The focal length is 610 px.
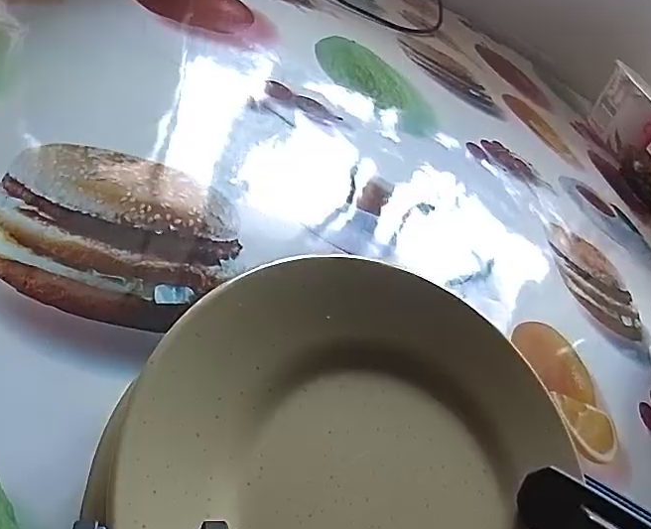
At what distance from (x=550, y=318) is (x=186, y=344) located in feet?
0.776

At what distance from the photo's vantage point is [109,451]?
0.387 ft

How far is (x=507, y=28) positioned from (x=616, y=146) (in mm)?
197

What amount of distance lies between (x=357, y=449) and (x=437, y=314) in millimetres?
50

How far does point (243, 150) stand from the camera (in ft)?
0.884

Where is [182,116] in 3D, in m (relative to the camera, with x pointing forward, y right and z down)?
(0.266, -0.061, -0.068)

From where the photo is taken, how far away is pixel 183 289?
200 mm

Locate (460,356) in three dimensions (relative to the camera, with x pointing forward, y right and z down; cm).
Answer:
(18.4, 4.2, 2.6)

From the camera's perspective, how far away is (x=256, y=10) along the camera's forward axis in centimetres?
39.2

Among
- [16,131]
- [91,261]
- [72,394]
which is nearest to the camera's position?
[72,394]

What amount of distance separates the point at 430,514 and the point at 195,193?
14.7cm

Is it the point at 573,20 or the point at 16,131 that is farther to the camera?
the point at 573,20

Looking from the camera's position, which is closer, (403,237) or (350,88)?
(403,237)

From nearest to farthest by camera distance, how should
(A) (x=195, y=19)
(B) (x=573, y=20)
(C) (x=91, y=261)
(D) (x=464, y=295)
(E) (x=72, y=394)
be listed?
1. (E) (x=72, y=394)
2. (C) (x=91, y=261)
3. (D) (x=464, y=295)
4. (A) (x=195, y=19)
5. (B) (x=573, y=20)

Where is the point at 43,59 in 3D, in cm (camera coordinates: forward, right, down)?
(25.2, -12.2, -10.1)

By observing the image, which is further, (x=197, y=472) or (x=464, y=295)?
(x=464, y=295)

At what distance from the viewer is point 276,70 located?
1.112ft

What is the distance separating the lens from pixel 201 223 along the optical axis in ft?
0.740

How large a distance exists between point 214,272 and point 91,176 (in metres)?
0.060

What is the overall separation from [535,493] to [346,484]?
61 millimetres

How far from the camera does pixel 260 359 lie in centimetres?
14.9

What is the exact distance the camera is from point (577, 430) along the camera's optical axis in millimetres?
268

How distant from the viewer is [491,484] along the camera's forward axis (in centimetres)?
17.3
